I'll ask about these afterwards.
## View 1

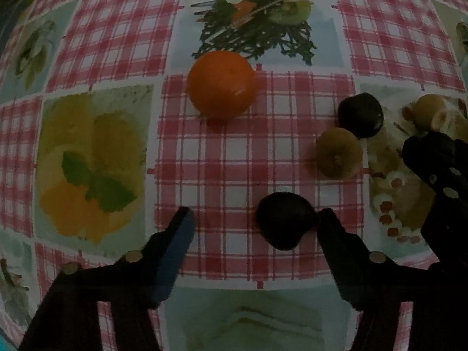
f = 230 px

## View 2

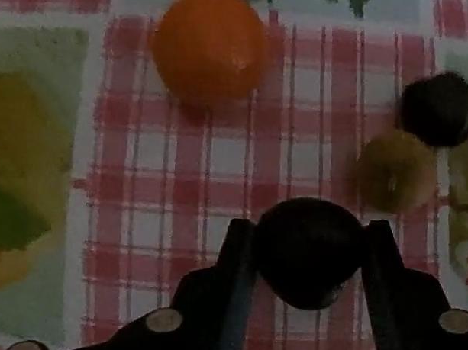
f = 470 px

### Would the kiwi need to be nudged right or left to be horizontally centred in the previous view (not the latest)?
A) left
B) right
A

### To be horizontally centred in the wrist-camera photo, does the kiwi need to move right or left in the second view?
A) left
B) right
A

